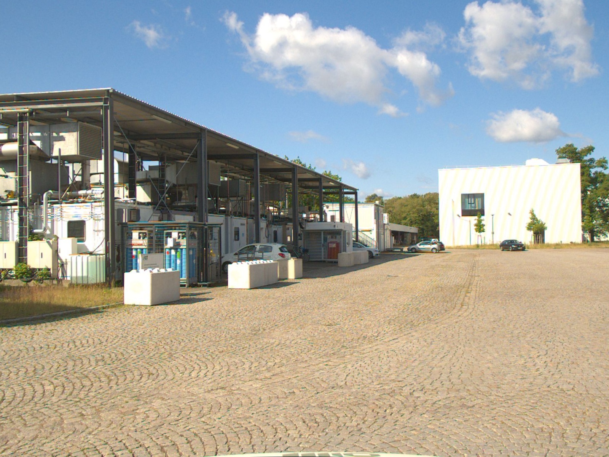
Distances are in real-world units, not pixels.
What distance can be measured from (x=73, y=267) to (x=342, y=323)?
12.9 metres

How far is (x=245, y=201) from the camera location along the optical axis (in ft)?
153

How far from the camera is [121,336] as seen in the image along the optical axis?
10.7m

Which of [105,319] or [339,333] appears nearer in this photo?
[339,333]

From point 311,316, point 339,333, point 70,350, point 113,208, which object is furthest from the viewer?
point 113,208

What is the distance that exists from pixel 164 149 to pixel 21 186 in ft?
35.4

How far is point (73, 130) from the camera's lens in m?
23.7

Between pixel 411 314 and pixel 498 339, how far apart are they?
14.2ft

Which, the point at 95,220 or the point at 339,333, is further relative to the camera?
the point at 95,220

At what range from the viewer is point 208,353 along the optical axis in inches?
365

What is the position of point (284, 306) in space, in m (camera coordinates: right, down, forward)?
(-0.52, 1.90, 15.72)

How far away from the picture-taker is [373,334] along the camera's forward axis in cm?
1102

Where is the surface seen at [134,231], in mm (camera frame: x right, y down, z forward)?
(-6318, 107, 22786)

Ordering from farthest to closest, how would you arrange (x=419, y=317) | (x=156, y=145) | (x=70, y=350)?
(x=156, y=145) > (x=419, y=317) > (x=70, y=350)

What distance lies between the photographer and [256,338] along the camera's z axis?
10.8 meters

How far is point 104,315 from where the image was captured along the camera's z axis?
45.7ft

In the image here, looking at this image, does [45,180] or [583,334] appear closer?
[583,334]

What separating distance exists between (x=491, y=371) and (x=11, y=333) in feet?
28.2

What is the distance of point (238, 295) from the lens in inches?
745

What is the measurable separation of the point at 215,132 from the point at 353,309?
17.8 metres

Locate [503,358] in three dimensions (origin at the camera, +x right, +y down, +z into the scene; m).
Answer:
(2.60, 1.61, 8.08)

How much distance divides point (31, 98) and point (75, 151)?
261 cm

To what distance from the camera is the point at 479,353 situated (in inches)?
332
